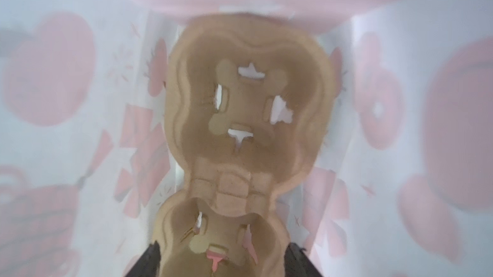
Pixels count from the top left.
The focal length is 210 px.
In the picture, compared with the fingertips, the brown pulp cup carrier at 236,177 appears higher.
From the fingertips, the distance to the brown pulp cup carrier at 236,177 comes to 0.06m.
